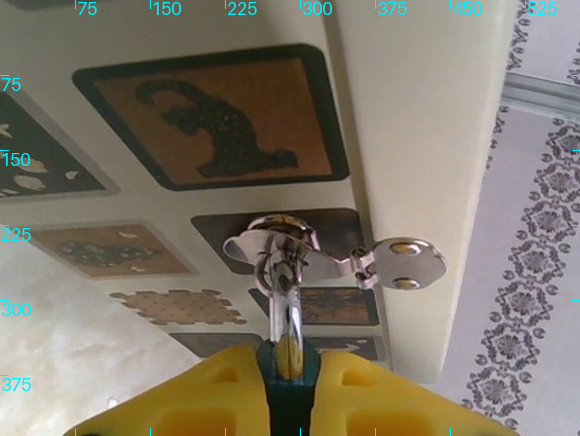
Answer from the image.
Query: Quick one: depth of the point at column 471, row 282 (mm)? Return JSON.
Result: {"estimate_mm": 737}
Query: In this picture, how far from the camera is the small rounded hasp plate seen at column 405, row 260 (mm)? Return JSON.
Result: {"estimate_mm": 90}
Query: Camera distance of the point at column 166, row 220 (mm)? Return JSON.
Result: {"estimate_mm": 92}
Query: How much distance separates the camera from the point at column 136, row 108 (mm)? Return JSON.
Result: {"estimate_mm": 66}
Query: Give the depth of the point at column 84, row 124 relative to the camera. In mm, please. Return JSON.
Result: {"estimate_mm": 71}
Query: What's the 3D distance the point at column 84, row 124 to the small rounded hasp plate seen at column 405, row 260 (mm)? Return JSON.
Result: {"estimate_mm": 55}
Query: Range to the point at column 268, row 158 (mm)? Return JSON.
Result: {"estimate_mm": 72}
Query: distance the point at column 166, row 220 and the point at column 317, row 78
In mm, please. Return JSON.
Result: {"estimate_mm": 45}
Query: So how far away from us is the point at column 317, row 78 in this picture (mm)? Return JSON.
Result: {"estimate_mm": 57}
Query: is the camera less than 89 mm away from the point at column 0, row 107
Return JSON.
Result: {"estimate": true}
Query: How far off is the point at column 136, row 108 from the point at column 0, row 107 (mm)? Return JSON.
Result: {"estimate_mm": 20}
